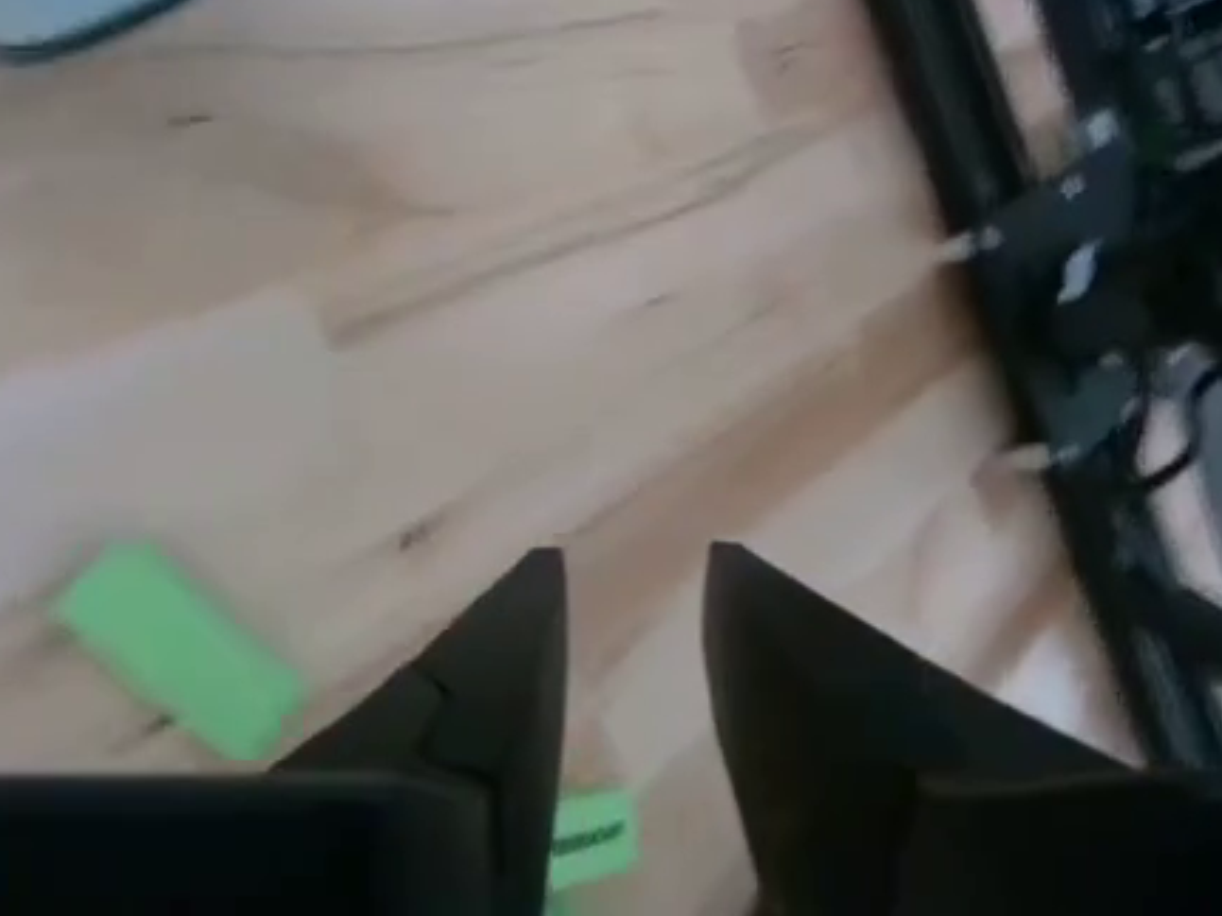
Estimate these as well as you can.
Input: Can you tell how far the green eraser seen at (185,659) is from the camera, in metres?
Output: 0.200 m
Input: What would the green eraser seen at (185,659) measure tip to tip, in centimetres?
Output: 5.7 cm
